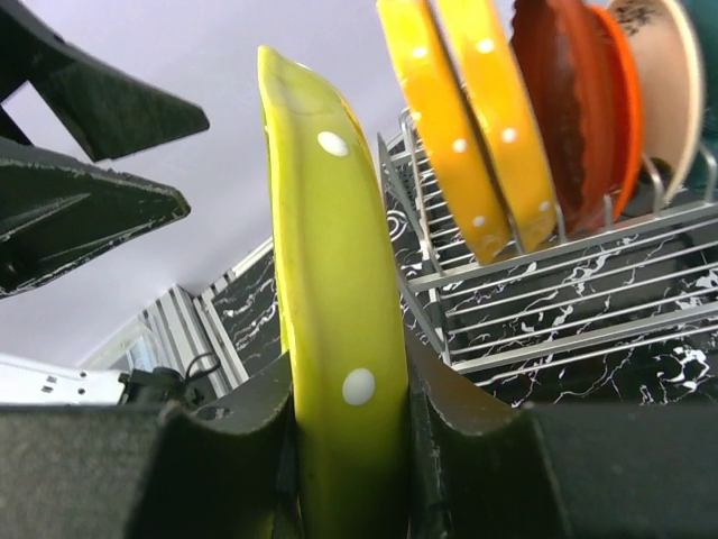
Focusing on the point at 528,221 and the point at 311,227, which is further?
the point at 528,221

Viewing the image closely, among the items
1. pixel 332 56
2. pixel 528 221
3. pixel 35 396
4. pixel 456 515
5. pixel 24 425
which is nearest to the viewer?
pixel 24 425

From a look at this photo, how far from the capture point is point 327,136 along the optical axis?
0.310 feet

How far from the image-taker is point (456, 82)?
0.745 feet

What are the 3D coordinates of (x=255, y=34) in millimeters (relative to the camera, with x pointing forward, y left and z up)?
(627, 156, 345)

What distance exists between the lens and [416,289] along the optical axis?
0.339 metres

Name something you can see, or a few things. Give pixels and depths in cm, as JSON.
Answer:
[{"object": "cream-centred plate", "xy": [662, 67], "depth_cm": 23.7}, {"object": "red-orange plate", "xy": [572, 101], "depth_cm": 22.5}, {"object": "dotted lime green plate", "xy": [331, 281], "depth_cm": 8.5}]

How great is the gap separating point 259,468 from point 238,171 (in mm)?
718

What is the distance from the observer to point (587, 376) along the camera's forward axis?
1.433 ft

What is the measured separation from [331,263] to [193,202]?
0.705m

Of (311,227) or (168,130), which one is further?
(168,130)

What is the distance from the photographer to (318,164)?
90 mm

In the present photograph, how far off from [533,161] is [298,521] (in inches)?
8.10

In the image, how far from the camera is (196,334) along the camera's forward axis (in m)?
0.699

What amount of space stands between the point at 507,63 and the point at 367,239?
6.82 inches

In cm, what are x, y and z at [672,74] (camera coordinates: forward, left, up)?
(23.5, -16.7, 10.8)

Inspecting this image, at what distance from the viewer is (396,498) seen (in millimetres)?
87

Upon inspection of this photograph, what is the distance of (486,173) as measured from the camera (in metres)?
0.237
